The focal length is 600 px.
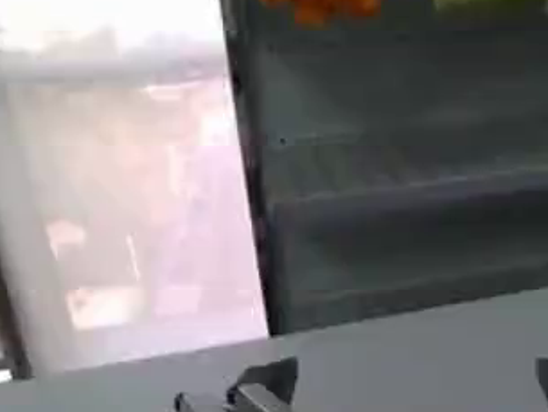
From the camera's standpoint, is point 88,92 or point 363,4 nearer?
point 363,4

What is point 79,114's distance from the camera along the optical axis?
5.085 feet

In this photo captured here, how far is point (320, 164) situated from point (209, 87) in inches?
18.05

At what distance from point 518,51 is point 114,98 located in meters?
0.971

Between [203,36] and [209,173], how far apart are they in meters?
0.334

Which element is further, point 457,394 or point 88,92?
point 88,92

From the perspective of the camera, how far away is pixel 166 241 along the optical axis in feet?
5.364

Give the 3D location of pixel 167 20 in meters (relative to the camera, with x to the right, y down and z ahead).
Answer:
(-0.239, -0.434, 1.472)

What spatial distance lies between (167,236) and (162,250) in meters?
0.043

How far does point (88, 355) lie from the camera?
5.712ft

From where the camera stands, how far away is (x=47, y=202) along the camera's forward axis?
161.8 cm

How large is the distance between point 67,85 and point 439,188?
3.177ft

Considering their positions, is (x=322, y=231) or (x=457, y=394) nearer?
(x=457, y=394)

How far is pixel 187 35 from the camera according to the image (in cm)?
147.8

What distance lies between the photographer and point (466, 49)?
1.303m

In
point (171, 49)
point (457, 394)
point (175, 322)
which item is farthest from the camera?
point (175, 322)

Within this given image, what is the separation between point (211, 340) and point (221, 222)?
0.351 metres

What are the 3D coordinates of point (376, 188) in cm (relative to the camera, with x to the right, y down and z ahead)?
(17.7, -3.1, 100.6)

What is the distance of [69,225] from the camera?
163.5cm

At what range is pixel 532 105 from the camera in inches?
53.02

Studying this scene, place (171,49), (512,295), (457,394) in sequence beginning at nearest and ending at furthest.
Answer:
1. (457,394)
2. (512,295)
3. (171,49)

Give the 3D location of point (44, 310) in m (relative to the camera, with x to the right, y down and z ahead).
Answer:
(-0.600, 0.280, 1.704)

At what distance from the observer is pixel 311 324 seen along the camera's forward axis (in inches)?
52.50
